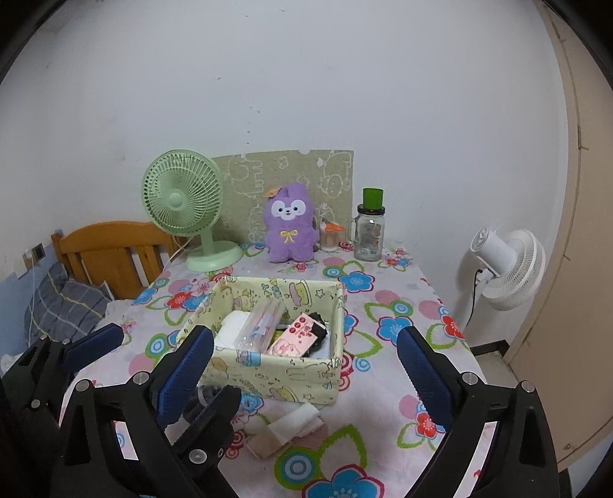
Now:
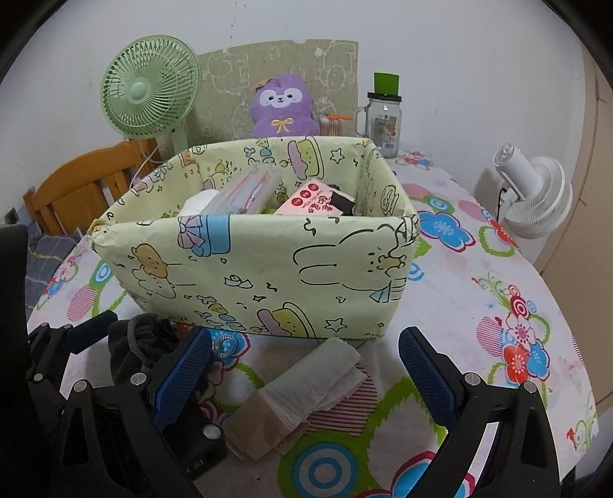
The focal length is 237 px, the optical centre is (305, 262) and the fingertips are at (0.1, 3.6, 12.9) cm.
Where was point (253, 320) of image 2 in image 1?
[267, 392]
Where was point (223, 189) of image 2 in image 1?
[249, 315]
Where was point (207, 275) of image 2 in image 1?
[247, 372]
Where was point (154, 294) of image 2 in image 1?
[214, 376]
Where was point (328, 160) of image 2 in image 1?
[314, 295]
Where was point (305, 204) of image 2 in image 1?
[296, 332]
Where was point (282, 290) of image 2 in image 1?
[281, 381]
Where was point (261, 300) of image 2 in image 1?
[271, 384]
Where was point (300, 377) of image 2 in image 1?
[288, 420]
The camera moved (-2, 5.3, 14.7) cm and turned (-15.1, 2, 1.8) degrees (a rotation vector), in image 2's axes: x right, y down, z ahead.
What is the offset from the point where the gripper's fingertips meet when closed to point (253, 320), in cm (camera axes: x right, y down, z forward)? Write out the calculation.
In image 1: (267, 392)
Lens distortion: too large to triangulate
Depth by eye ≈ 14.1 cm
Right of the camera ≈ -3.2 cm
Down from the camera ≈ 3.6 cm
From the fingertips = (right, down, depth) - fingertips = (-3.2, 3.6, 14.1) - (0.1, 3.6, 12.9) = (-3.3, 0.0, 1.2) cm
Between the fingers? maybe
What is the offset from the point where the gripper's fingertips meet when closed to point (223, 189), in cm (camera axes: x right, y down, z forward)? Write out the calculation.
In image 1: (249, 315)
Lens distortion: too large to triangulate
Depth by eye ≈ 17.3 cm
Right of the camera ≈ -6.5 cm
Down from the camera ≈ -5.7 cm
From the fingertips = (right, down, depth) - fingertips = (-6.5, -5.7, 17.3) - (0.1, 3.6, 12.9) = (-6.6, -9.3, 4.4) cm
Between the fingers? no
